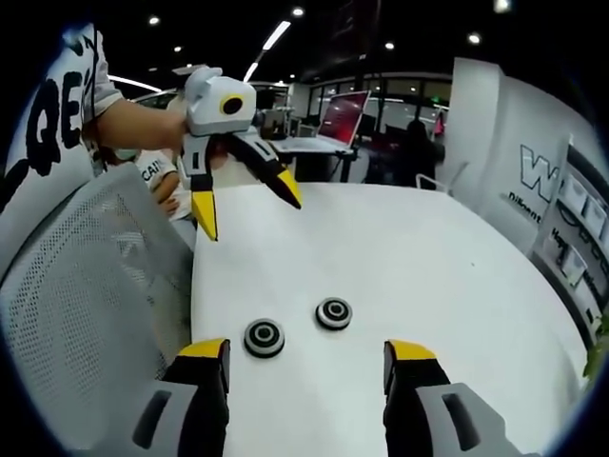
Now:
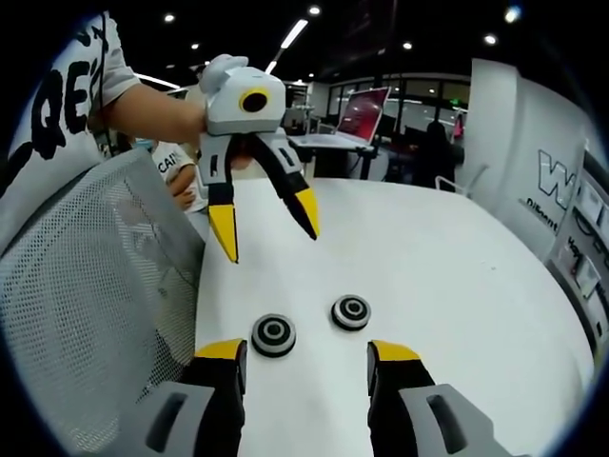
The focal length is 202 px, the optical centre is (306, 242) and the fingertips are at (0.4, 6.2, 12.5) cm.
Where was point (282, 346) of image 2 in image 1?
[272, 347]
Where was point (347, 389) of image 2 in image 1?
[336, 388]
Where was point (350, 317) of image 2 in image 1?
[333, 318]
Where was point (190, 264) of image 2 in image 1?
[178, 271]
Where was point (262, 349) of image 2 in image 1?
[253, 351]
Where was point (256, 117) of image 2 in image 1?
[234, 118]
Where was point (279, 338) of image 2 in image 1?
[269, 340]
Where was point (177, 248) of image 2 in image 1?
[164, 255]
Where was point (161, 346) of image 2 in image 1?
[155, 354]
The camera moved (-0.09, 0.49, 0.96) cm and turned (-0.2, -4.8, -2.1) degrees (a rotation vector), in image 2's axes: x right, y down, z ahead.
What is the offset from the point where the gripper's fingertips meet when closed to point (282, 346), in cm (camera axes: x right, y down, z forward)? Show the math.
Same point in image 1: (272, 347)
Lens distortion: too large to triangulate
Depth by eye ≈ 16.7 cm
Right of the camera ≈ -2.2 cm
Down from the camera ≈ 9.5 cm
Offset = (right, down, depth) − fingertips = (-2.2, 9.5, 16.7) − (0.4, 6.2, 12.5) = (-2.6, 3.3, 4.2) cm
Between the fingers? no
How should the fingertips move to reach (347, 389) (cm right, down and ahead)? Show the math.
Same point in image 1: (336, 388)
Lens distortion: too large to triangulate
Depth by eye ≈ 15.1 cm
Right of the camera ≈ 3.9 cm
Down from the camera ≈ 14.0 cm
Offset = (right, down, depth) − fingertips = (3.9, 14.0, 15.1) − (0.4, 6.2, 12.5) = (3.5, 7.8, 2.6) cm
Between the fingers? no
